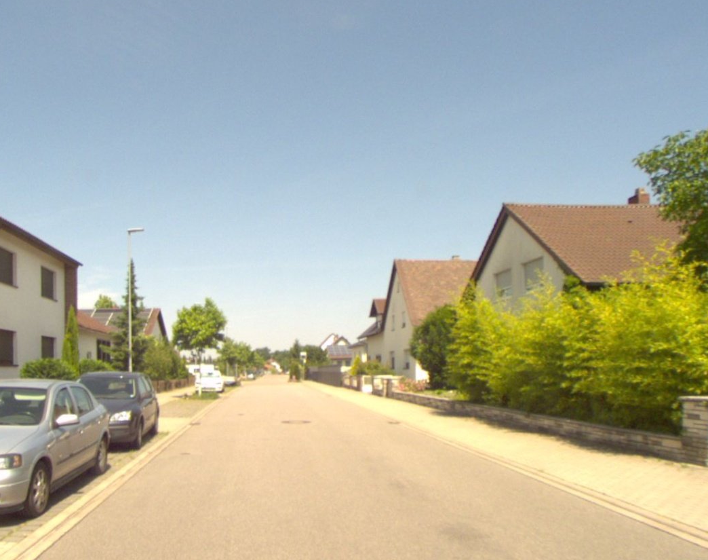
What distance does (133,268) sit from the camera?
28.7 meters

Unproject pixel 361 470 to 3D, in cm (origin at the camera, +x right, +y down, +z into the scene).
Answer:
(8, 311, 986)

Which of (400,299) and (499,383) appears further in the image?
(400,299)

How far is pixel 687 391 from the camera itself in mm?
10166

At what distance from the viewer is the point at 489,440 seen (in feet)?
46.5

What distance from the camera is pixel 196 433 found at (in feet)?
49.8

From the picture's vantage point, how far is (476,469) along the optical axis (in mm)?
10514

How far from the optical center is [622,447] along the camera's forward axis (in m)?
11.3

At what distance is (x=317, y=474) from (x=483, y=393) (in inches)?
396

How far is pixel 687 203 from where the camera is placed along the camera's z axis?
1735 cm

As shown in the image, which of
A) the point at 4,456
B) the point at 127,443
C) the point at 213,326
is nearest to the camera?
the point at 4,456

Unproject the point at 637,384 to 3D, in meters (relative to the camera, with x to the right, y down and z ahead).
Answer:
(4.65, 1.83, 11.14)

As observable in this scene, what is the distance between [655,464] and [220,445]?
316 inches

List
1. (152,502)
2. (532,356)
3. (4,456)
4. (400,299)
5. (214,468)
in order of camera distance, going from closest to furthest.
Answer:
(4,456) → (152,502) → (214,468) → (532,356) → (400,299)

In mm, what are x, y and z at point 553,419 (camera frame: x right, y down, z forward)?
(4352, 3214, 14426)

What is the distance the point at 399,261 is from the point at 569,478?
3664 cm

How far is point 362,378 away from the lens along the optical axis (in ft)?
127

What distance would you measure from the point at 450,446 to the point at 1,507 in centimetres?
997

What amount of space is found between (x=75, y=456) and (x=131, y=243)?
74.9 ft

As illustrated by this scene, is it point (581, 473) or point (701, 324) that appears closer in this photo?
point (581, 473)

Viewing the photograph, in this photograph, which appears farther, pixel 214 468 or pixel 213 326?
pixel 213 326

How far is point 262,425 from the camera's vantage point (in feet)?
55.6

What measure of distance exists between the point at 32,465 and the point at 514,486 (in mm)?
6553
